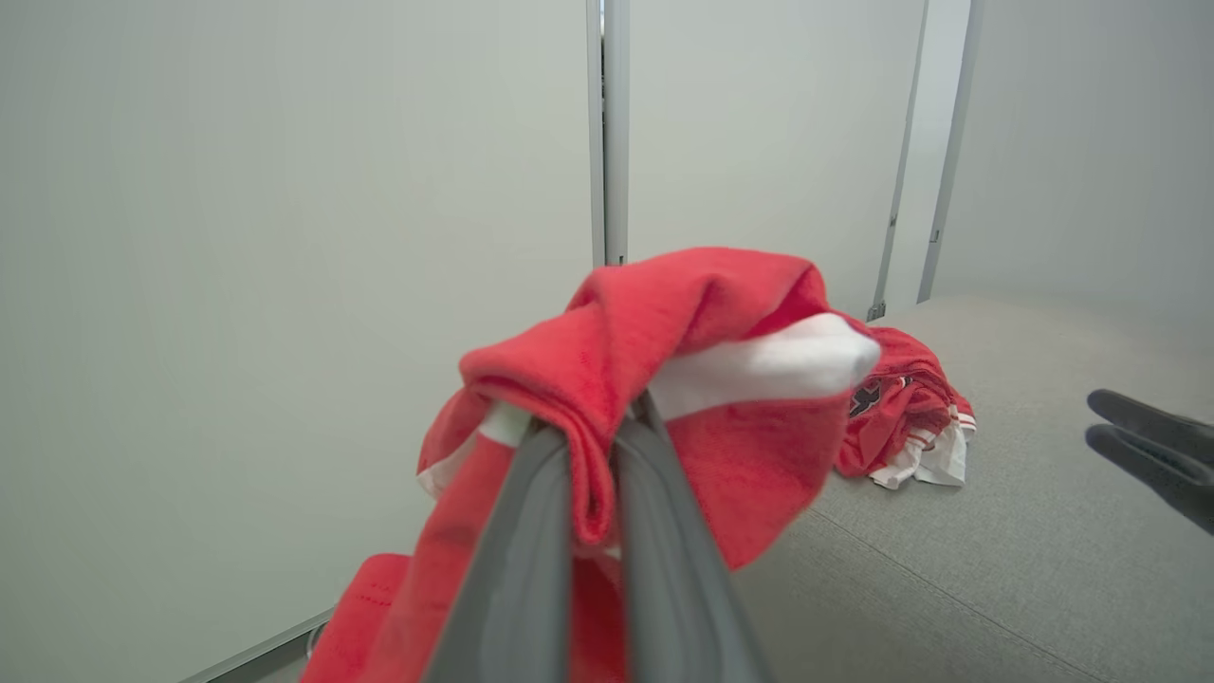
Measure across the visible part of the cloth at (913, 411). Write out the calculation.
Actual size ≈ 13.6 cm
Edge pixels: (897, 488), (927, 348)
Apparent size = √((927 − 897)² + (488 − 348)²) = 143 px
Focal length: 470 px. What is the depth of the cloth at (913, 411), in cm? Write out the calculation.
Distance from the camera = focal length × actual size / apparent size = 470 × 13.6 / 143 = 44.7 cm
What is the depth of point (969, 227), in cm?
118.2
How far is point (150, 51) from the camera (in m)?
0.409
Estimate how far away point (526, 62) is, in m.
0.632
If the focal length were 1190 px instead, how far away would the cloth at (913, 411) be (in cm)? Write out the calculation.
Distance from the camera = focal length × actual size / apparent size = 1190 × 13.6 / 143 = 113.2 cm
